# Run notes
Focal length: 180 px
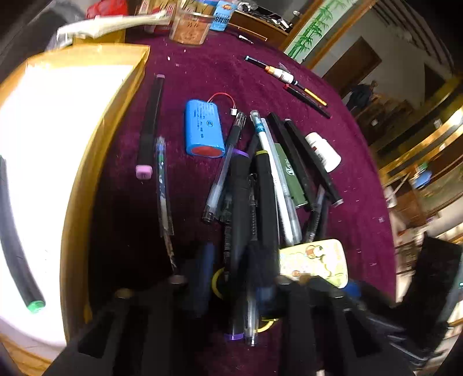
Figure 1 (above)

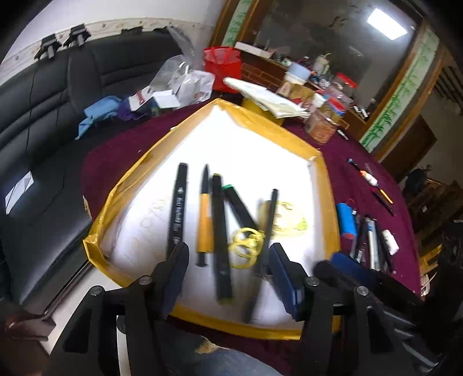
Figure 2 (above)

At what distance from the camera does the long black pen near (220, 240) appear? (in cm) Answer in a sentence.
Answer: The long black pen near (220, 240) has a depth from the camera of 16.6 cm.
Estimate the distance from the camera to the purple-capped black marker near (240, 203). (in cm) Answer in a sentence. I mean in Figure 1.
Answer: The range from the camera to the purple-capped black marker near (240, 203) is 13.2 cm.
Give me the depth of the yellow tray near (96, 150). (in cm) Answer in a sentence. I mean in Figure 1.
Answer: The distance between the lens and the yellow tray near (96, 150) is 8.5 cm.
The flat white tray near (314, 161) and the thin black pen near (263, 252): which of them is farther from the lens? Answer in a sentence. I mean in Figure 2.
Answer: Seen from the camera, of the flat white tray near (314, 161) and the thin black pen near (263, 252) the further one is the flat white tray.
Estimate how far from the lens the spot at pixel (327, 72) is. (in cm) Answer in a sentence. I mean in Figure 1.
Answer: The z-distance from the camera to the spot at pixel (327, 72) is 306.5 cm.
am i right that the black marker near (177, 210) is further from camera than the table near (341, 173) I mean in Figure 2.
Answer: No
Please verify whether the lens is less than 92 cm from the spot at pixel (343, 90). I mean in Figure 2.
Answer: Yes
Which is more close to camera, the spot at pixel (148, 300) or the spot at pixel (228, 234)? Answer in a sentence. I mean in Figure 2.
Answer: Looking at the spot at pixel (148, 300) and the spot at pixel (228, 234), what sits nearer the lens is the spot at pixel (148, 300).
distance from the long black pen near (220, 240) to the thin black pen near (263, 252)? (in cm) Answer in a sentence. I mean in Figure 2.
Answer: distance from the long black pen near (220, 240) to the thin black pen near (263, 252) is roughly 4.4 cm
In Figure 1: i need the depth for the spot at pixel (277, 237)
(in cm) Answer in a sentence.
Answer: As far as I can tell, the spot at pixel (277, 237) is 12.9 cm from the camera.
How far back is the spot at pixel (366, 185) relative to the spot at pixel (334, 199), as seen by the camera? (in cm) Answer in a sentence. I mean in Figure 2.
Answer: Along the optical axis, the spot at pixel (366, 185) is offset behind the spot at pixel (334, 199) by 11.6 cm.
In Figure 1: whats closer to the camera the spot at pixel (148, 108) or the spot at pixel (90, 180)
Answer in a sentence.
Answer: Between the spot at pixel (90, 180) and the spot at pixel (148, 108), the nearer to the camera turns out to be the spot at pixel (90, 180).
